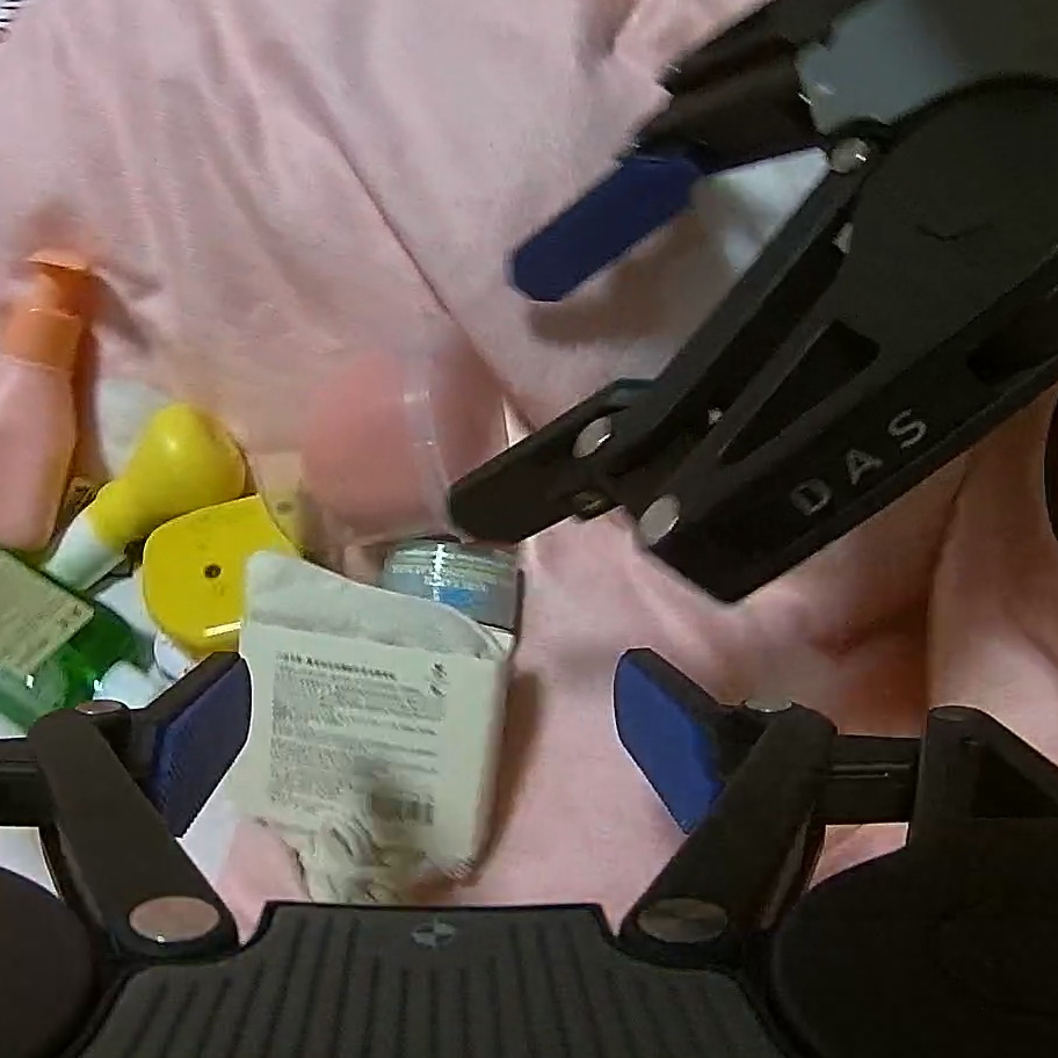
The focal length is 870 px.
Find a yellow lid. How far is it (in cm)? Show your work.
Pixel: (208, 574)
Endpoints: (152, 621), (281, 528)
Size in the image = sqrt((281 - 152)^2 + (621 - 528)^2) = 159 px
Real size: about 4.7 cm
Depth = focal length * real size / size in the image = 870 * 4.7 / 159 = 25.7 cm
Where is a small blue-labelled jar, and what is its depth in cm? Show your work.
Pixel: (451, 574)
Endpoints: (396, 545), (523, 609)
Size in the image = sqrt((523 - 396)^2 + (609 - 545)^2) = 142 px
Real size: about 4.0 cm
Depth = focal length * real size / size in the image = 870 * 4.0 / 142 = 24.5 cm
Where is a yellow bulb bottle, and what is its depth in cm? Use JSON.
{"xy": [167, 470], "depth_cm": 26.0}
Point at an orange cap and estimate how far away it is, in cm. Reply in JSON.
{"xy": [48, 330], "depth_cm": 26.6}
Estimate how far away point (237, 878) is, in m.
0.215
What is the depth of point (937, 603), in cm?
21.1
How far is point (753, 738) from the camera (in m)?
0.095
